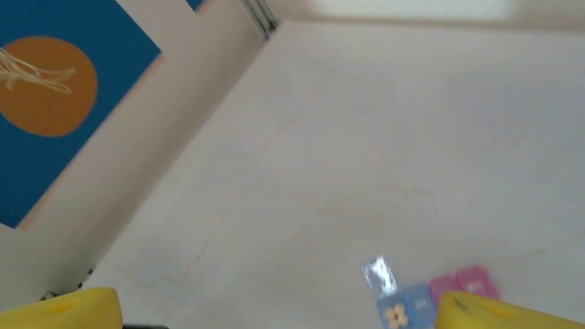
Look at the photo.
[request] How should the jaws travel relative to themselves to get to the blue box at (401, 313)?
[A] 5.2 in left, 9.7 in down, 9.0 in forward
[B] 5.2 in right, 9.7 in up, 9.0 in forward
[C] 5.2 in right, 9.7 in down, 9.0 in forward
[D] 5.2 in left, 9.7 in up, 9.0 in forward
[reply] [C]
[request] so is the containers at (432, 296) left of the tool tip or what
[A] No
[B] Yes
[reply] [A]
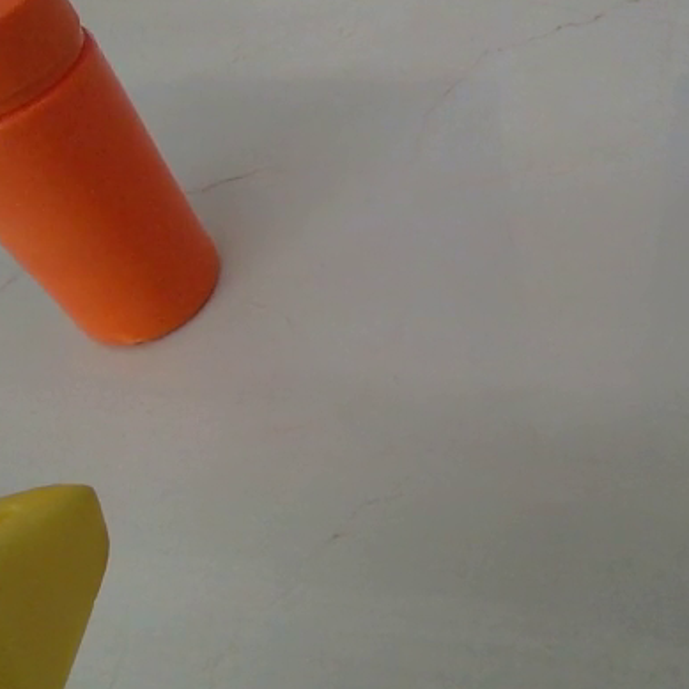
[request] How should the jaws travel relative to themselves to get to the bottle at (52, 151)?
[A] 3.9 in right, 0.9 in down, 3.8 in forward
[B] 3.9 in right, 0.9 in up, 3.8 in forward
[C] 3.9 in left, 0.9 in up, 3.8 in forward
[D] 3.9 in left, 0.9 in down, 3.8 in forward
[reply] [C]
